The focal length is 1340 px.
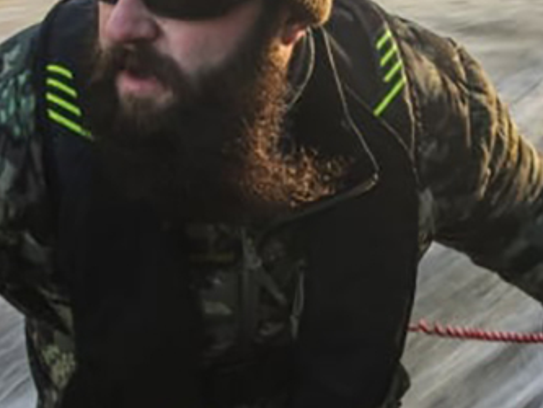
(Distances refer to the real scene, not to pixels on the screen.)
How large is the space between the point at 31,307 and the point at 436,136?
65 centimetres

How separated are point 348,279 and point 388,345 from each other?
5.4 inches

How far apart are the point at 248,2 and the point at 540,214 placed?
74 centimetres

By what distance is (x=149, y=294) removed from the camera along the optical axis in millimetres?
1733

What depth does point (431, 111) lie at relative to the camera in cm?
203

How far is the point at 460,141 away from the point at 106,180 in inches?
24.0

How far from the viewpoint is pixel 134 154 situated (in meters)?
1.68

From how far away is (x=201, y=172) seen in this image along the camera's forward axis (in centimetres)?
173

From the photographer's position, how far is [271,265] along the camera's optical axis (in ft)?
6.15

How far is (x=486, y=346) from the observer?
206 inches

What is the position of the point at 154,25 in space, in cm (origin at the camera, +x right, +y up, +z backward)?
(-15, 22, -169)

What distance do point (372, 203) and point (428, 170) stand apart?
18cm

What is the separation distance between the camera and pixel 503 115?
2151 mm

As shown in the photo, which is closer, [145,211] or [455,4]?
[145,211]

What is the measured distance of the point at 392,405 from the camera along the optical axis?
7.07ft

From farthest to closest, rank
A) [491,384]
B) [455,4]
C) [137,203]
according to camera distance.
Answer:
1. [455,4]
2. [491,384]
3. [137,203]

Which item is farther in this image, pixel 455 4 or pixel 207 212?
pixel 455 4

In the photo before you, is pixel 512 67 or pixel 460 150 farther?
pixel 512 67

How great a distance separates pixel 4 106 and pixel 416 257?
0.63m

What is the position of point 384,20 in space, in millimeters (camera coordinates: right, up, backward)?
(173, 283, -2055)

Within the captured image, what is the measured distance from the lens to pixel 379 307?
1.91 metres

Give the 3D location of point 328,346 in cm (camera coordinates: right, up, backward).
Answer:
(8, -20, -188)

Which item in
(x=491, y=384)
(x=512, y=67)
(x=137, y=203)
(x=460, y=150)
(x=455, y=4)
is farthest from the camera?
(x=455, y=4)
